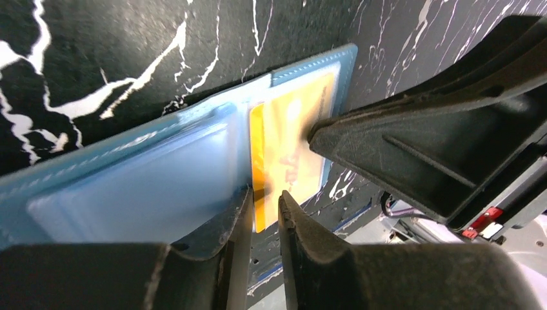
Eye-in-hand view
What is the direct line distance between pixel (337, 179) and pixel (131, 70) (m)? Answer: Approximately 0.201 metres.
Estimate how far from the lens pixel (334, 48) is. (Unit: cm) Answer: Approximately 13.5 centimetres.
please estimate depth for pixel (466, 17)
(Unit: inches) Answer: Approximately 8.9 inches.
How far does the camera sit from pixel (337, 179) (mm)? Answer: Approximately 248 millimetres.
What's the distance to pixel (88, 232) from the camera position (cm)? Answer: Approximately 9.7 centimetres.
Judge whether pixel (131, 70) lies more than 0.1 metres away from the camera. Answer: No.
